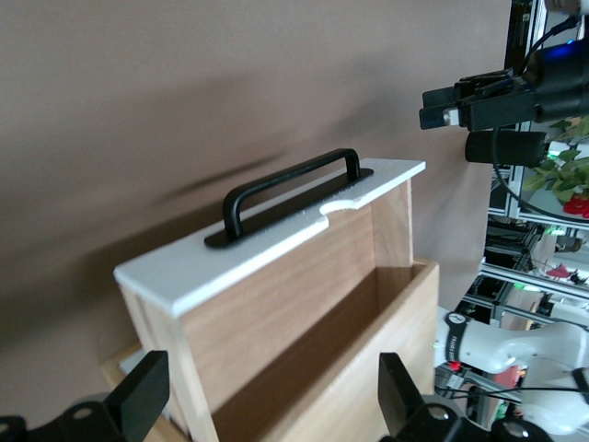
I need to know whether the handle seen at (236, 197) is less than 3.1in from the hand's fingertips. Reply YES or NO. NO
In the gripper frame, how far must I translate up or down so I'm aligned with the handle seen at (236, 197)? up: 2.9in
